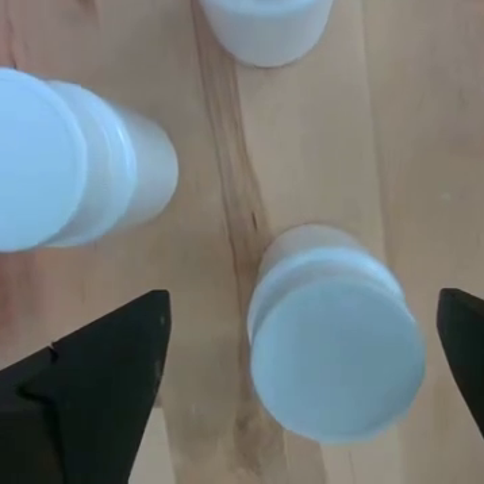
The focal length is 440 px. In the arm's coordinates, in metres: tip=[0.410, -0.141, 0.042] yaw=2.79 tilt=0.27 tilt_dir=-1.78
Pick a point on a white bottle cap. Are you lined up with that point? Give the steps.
White bottle cap: at (334, 330)
Spot straight below the gripper: (315, 311)
Gap right in the picture ≈ 0.003 m
Gap up in the picture ≈ 0.001 m
Picture right, in the arm's axes = (cos(yaw), sin(yaw)) = (cos(2.79), sin(2.79)) = (-0.939, 0.344)
Picture up, in the arm's axes = (-sin(yaw), cos(yaw)) = (-0.344, -0.939)
Move = gap right × picture right + gap up × picture up = 0.003 × (-0.939, 0.344) + 0.001 × (-0.344, -0.939) = (-0.003, 0.000) m
Target = tip + move = (0.410, -0.141) + (-0.003, 0.000) = (0.407, -0.141) m
Length of the move = √((-0.003)² + 0.000²) = 0.003 m
Lined up (within 0.02 m)? 0.003 < 0.02, so yes
